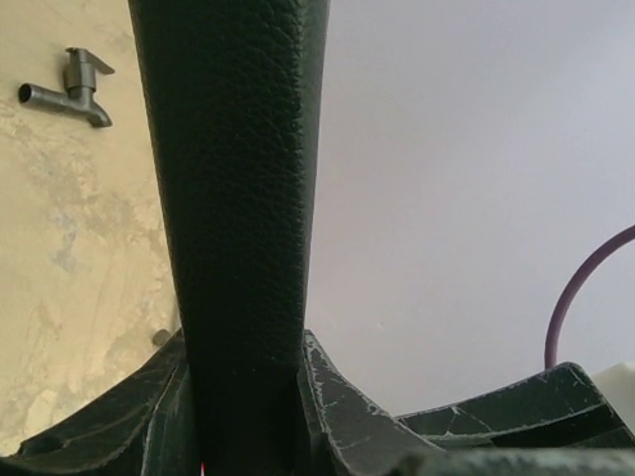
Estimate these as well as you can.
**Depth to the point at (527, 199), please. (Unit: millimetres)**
about 707 millimetres

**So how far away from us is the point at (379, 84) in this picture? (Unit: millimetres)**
about 795 millimetres

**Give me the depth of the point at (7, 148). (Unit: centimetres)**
about 46.3 centimetres

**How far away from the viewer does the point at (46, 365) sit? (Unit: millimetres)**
about 449 millimetres

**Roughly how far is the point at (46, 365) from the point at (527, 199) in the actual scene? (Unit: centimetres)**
about 57.6 centimetres

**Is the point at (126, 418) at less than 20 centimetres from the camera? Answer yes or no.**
yes

